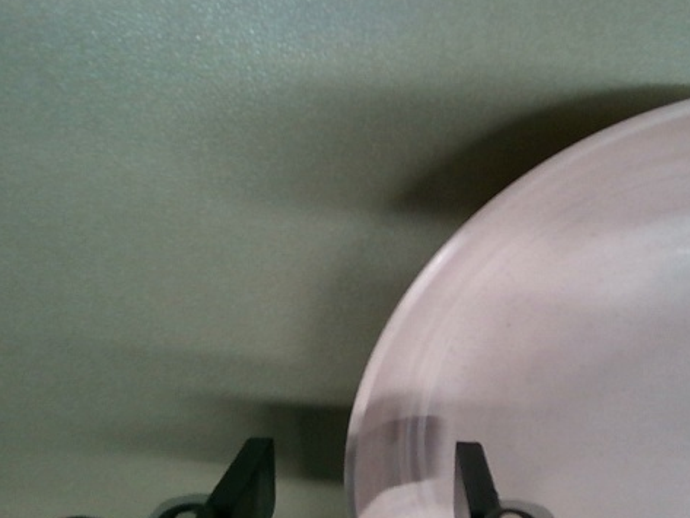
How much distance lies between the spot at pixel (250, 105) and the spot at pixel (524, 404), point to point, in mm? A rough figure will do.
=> 109
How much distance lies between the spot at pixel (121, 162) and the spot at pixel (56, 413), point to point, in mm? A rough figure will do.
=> 79
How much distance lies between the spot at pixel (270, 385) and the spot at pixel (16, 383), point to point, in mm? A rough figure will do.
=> 74
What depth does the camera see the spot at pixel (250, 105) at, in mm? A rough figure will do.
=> 143
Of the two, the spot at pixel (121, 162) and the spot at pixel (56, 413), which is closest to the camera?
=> spot at pixel (121, 162)
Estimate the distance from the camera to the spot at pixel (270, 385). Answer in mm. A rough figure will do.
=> 164
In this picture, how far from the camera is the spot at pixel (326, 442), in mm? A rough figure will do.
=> 168
